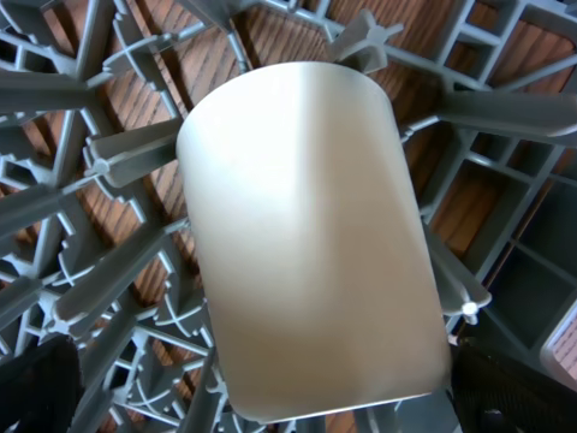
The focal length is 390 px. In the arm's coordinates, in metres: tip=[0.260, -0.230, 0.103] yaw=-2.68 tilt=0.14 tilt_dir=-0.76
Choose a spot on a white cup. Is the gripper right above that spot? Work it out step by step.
White cup: pixel (304, 229)
Where the gripper would land: (264, 358)
Gap right in the picture: about 0.009 m
Gap up in the picture: about 0.031 m
Picture right, in the arm's axes = (cos(yaw), sin(yaw)) = (cos(-2.68), sin(-2.68)) = (-0.895, -0.445)
Picture up, in the arm's axes = (-sin(yaw), cos(yaw)) = (0.445, -0.895)
Move = gap right * picture right + gap up * picture up = 0.009 * (-0.895, -0.445) + 0.031 * (0.445, -0.895) = (0.006, -0.032) m
New position = tip + move = (0.260, -0.230) + (0.006, -0.032) = (0.266, -0.262) m
Length of the move = sqrt(0.006^2 + (-0.032)^2) = 0.033 m
Lined up (within 0.02 m)? 0.033 >= 0.02, so no
